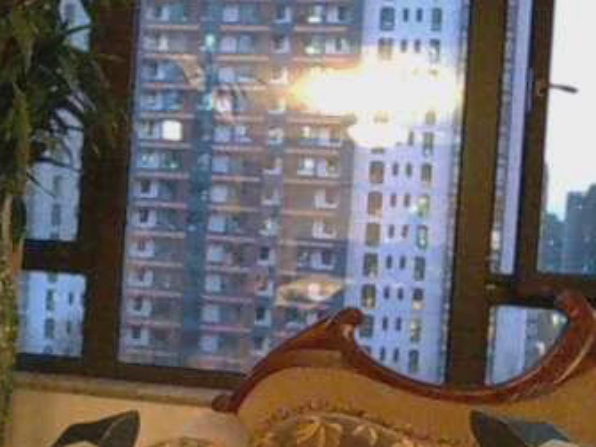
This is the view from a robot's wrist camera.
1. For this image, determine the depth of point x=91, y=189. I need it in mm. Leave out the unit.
2377
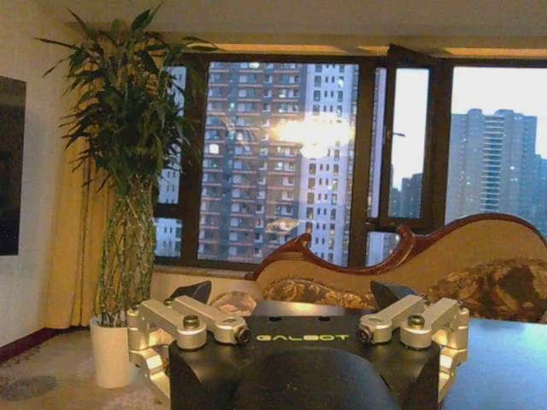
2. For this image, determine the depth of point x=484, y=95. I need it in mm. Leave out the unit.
2417
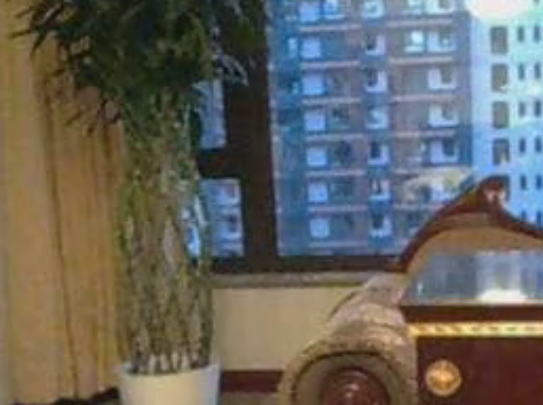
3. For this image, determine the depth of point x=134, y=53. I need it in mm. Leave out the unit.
1845
